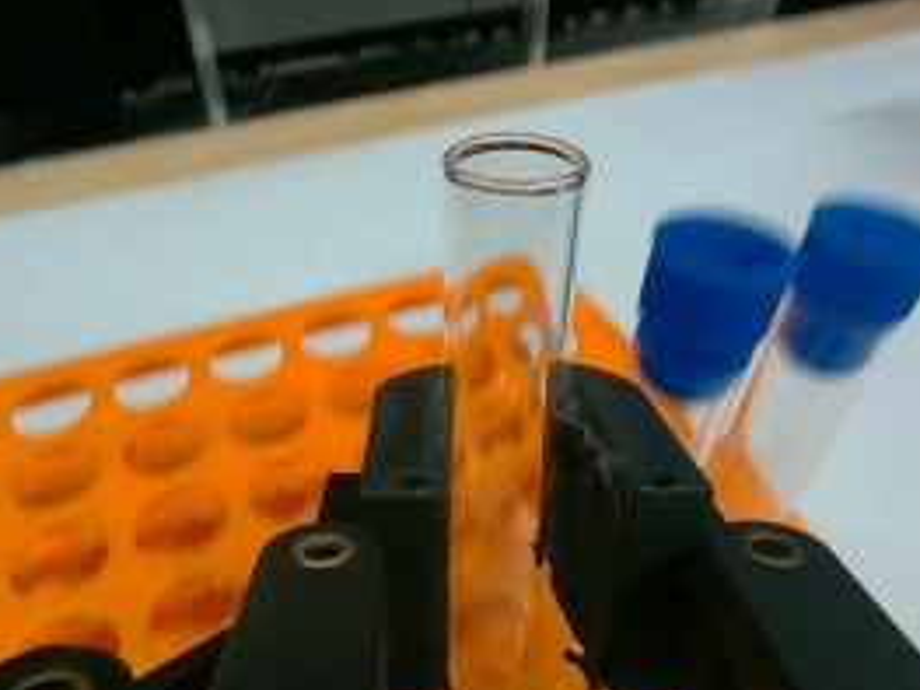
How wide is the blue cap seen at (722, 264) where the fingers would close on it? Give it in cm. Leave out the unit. 1.5
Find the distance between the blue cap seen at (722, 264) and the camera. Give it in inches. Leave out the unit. 3.5
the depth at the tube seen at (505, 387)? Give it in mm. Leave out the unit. 79
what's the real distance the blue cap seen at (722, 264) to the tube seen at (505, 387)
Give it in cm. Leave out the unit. 3.1
